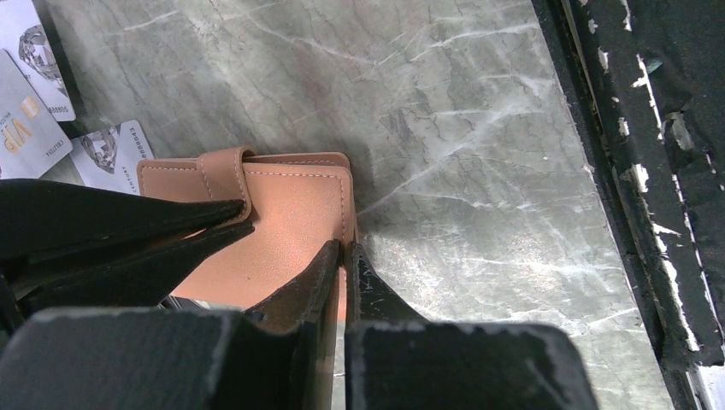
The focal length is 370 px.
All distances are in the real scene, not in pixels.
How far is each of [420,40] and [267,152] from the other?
79 mm

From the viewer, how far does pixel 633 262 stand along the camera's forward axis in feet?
0.430

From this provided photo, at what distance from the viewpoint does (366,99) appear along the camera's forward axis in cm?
13.9

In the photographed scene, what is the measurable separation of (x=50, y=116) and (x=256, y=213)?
0.125m

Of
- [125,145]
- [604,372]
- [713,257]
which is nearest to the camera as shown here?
[713,257]

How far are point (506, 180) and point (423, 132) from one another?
3.5 cm

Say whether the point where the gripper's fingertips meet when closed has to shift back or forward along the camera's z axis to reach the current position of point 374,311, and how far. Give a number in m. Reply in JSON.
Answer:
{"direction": "back", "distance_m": 0.069}

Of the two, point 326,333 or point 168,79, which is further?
point 168,79

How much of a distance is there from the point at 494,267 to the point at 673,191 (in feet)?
0.208

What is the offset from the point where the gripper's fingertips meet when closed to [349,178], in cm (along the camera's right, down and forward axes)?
(0.1, -2.8, -1.0)

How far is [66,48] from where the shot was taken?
0.176m

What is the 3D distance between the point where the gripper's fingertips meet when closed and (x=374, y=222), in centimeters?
1.8

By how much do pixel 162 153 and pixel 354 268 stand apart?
0.128 meters

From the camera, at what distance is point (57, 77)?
173mm

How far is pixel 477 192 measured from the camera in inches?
5.48

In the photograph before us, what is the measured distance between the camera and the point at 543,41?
11.5 centimetres

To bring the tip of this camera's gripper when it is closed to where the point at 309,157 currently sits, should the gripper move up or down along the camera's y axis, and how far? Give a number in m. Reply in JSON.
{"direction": "up", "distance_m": 0.038}

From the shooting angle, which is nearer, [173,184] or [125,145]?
[173,184]

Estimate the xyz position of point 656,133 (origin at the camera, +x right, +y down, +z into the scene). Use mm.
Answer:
(92, -23, 114)

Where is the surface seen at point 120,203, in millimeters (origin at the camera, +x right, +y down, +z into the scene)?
(-75, -1, 113)

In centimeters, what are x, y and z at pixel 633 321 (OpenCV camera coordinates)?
(10.4, 4.4, 13.9)

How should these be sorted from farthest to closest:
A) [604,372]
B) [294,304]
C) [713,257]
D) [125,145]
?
1. [125,145]
2. [604,372]
3. [713,257]
4. [294,304]

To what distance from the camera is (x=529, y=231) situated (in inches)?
5.46

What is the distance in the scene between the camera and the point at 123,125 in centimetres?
18.1

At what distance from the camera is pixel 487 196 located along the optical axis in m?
0.139

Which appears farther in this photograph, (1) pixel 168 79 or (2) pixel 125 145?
(2) pixel 125 145

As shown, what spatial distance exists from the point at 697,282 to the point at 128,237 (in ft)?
0.617
